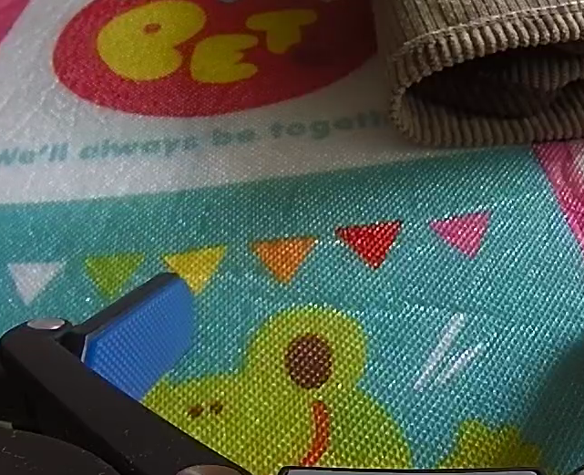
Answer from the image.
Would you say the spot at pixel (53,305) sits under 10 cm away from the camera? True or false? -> False.
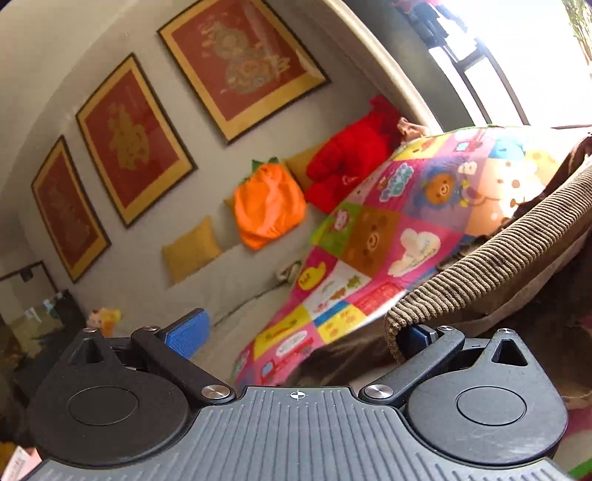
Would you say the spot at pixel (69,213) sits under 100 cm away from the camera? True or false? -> False.
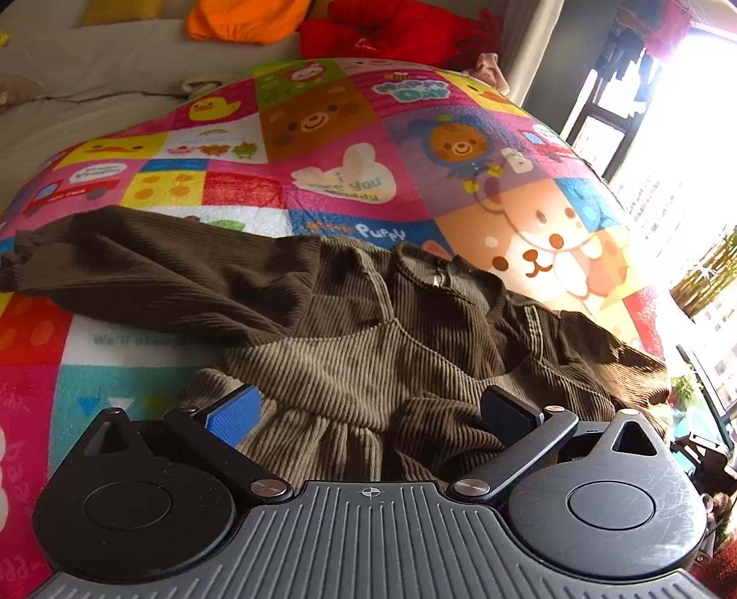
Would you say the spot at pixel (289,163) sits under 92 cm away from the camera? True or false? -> True.
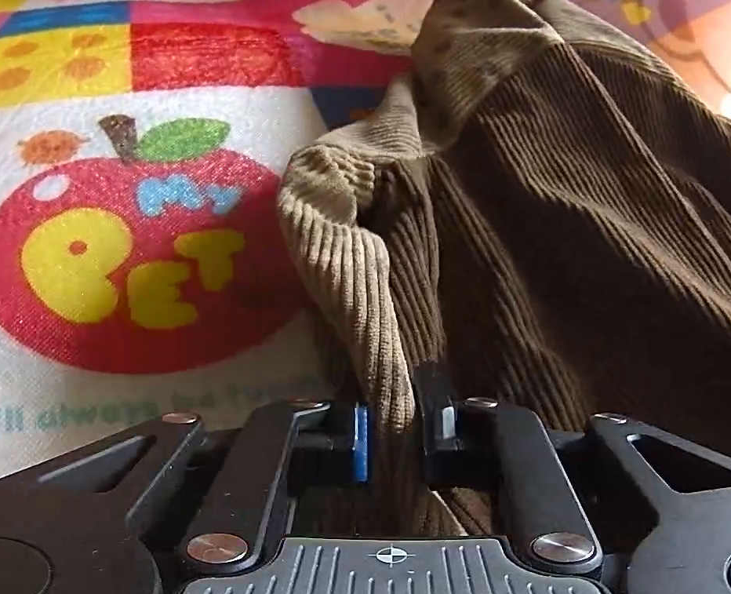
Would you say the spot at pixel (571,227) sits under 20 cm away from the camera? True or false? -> True.
